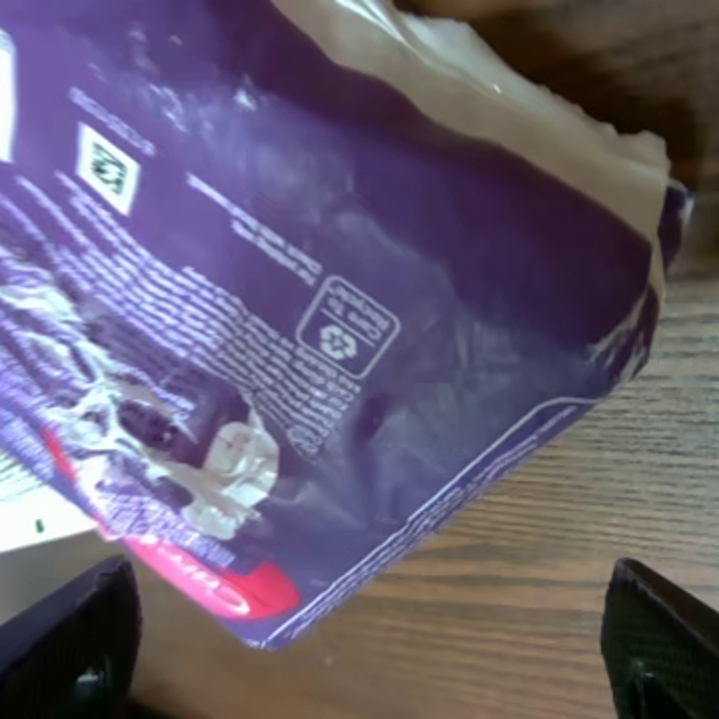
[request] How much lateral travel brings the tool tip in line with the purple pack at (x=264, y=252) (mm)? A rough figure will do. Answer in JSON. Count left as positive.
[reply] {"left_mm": 12}
